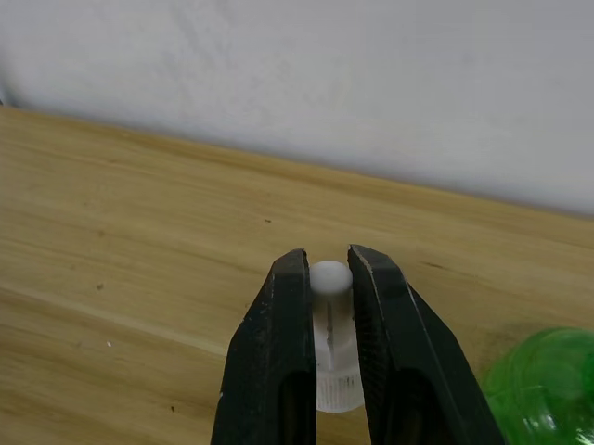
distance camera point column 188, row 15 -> 15.0 cm
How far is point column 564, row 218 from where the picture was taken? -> 16.0 cm
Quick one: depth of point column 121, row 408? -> 11.1 cm
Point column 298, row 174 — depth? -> 17.2 cm
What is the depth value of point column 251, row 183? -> 16.8 cm
